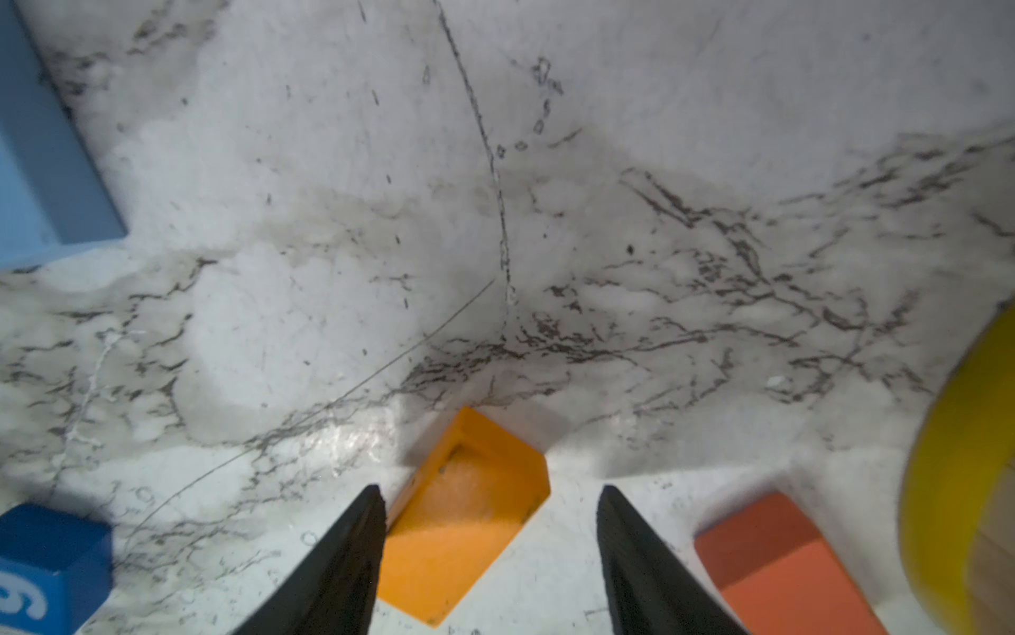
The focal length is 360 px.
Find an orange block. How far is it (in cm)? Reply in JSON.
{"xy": [477, 488], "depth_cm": 9.1}
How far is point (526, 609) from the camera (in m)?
0.120
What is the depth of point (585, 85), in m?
0.077
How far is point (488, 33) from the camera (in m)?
0.075
